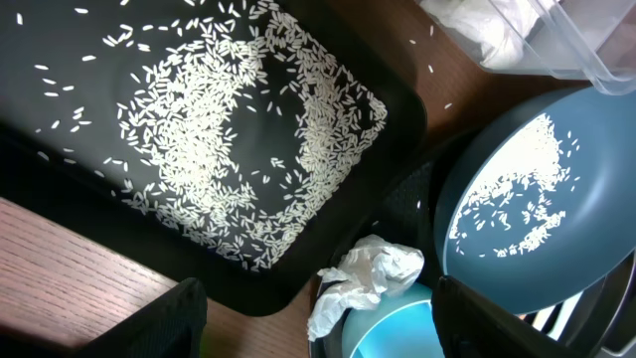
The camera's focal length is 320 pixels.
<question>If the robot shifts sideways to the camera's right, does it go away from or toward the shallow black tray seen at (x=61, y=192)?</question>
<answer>away from</answer>
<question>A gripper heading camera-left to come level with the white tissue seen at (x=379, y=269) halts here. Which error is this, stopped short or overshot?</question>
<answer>overshot</answer>
